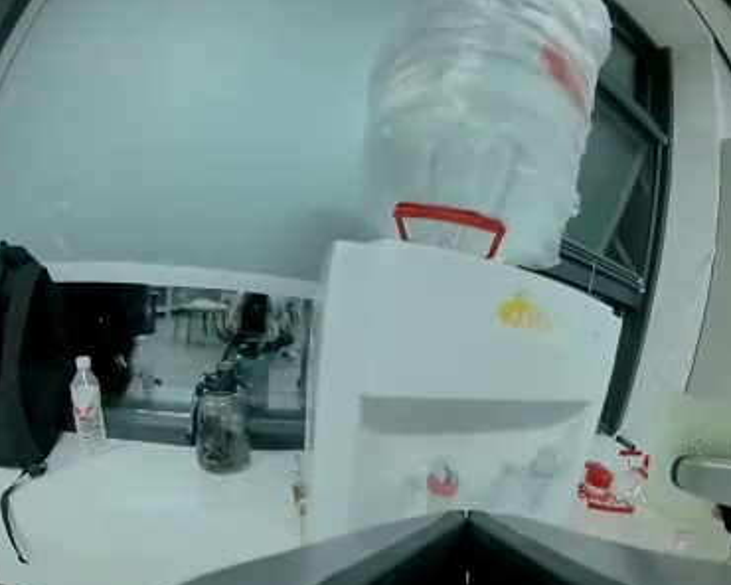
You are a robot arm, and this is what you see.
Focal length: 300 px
### What distance is point (400, 390) from the camera at?
19.0cm

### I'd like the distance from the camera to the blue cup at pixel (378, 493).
not in this picture

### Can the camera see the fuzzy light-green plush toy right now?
no

### For this photo, is the taps at pixel (443, 483) or point (419, 425) closer to the camera?
the taps at pixel (443, 483)

### What's the spatial distance between point (332, 297) and point (498, 147)?
18.6cm

